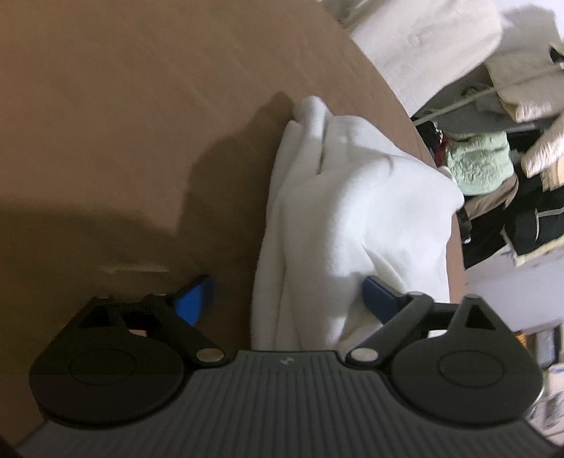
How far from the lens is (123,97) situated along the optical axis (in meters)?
0.112

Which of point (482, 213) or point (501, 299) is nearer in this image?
point (482, 213)

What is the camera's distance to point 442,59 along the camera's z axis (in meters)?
0.709

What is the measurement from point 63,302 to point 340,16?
93.2cm

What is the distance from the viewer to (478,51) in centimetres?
65.5

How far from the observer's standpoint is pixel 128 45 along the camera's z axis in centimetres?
11.5

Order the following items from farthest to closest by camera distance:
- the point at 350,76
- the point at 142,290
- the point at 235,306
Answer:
the point at 350,76
the point at 235,306
the point at 142,290

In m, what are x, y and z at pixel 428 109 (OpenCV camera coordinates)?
(0.669, -0.571, 1.023)

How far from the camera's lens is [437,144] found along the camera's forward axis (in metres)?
1.114

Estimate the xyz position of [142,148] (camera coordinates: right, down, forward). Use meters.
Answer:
(-0.074, -0.043, 0.118)

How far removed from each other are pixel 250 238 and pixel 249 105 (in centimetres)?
10.2

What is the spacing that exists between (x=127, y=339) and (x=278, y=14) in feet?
1.255

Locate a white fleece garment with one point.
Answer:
[338,211]

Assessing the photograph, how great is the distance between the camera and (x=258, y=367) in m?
0.061

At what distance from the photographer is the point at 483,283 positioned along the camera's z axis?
2349 millimetres

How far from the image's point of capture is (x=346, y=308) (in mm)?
123

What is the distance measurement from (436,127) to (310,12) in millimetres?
939

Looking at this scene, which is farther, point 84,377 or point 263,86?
point 263,86
